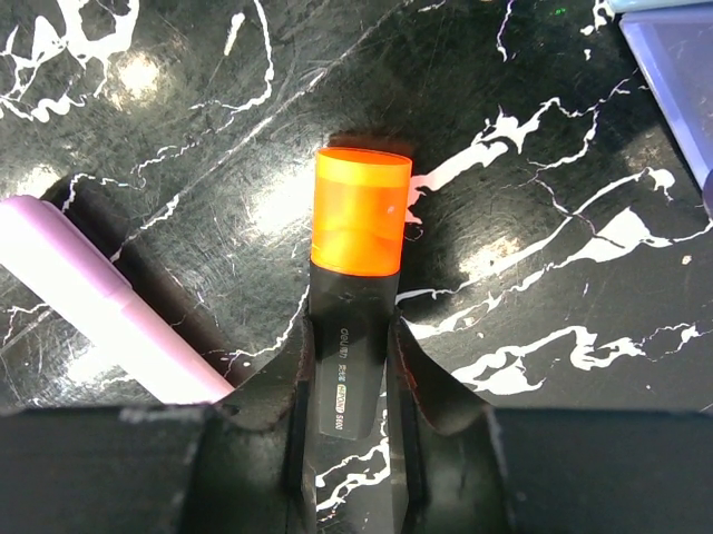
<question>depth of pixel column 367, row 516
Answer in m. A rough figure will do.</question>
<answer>0.20m</answer>
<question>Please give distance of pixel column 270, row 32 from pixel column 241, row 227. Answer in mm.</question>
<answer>58mm</answer>
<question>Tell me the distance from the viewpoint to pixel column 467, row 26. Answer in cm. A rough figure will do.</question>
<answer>11cm</answer>
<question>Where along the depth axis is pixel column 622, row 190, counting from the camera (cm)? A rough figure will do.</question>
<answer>12cm</answer>
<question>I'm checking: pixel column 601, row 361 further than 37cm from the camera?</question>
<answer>no</answer>
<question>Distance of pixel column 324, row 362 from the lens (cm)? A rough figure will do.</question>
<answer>10cm</answer>
